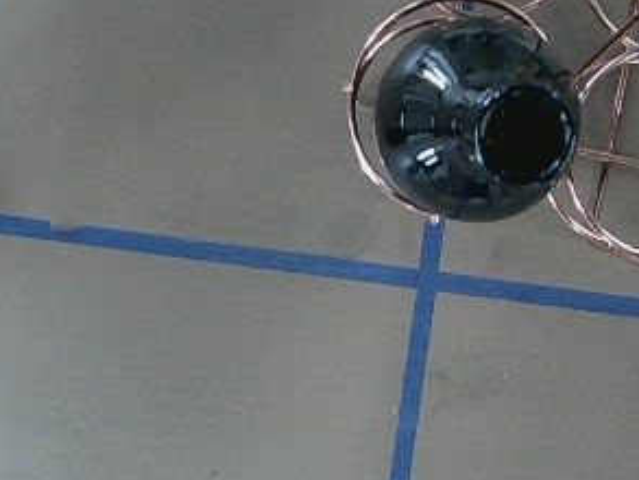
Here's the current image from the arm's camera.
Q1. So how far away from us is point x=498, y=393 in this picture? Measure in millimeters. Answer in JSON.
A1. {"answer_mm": 509}

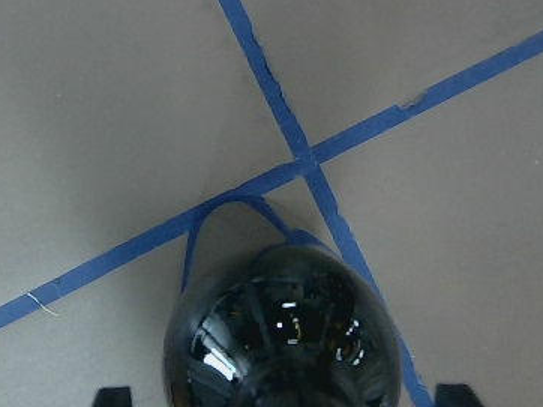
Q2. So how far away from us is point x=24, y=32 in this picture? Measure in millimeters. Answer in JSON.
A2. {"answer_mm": 333}

